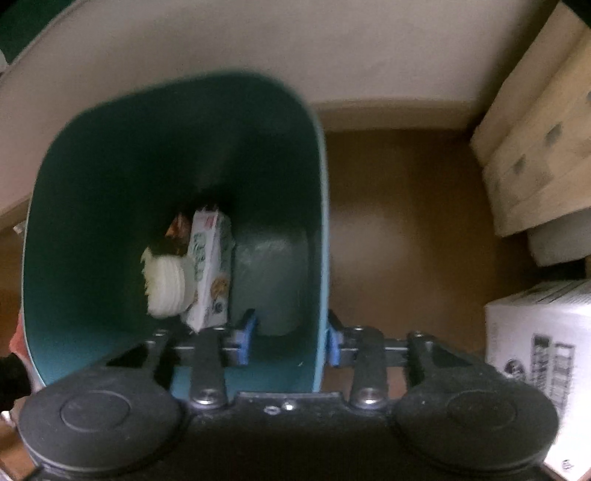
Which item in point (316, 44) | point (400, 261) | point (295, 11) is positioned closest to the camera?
point (295, 11)

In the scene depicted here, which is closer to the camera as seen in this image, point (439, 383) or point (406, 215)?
point (439, 383)

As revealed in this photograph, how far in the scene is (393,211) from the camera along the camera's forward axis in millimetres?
409

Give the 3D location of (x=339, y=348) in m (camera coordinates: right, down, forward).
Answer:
(0.020, 0.037, 0.090)

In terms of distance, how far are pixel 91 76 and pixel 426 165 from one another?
0.516 m

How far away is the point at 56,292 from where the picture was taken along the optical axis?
0.157 metres

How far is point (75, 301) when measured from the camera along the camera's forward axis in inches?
6.98

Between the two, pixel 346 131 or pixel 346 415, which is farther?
pixel 346 131

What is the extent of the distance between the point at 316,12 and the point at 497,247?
46.5 centimetres

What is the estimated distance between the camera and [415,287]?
15.31 inches

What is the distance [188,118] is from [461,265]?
44.5 centimetres

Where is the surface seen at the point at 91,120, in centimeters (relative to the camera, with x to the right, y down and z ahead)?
(-12.1, -7.9, 12.7)

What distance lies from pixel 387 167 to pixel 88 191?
0.421m

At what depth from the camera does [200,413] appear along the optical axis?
1.84 inches

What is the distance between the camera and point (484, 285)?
0.373 m

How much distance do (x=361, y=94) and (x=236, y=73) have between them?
297 millimetres

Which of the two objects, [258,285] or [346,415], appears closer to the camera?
[346,415]

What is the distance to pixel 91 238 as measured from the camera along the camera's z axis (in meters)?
0.196

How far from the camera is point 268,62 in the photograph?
0.872 ft

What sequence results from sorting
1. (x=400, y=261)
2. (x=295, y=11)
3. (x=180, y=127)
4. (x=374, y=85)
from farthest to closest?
(x=400, y=261) > (x=374, y=85) > (x=295, y=11) > (x=180, y=127)

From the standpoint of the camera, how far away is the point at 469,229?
389 millimetres

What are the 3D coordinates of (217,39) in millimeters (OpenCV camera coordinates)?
(-68, -214, 217)
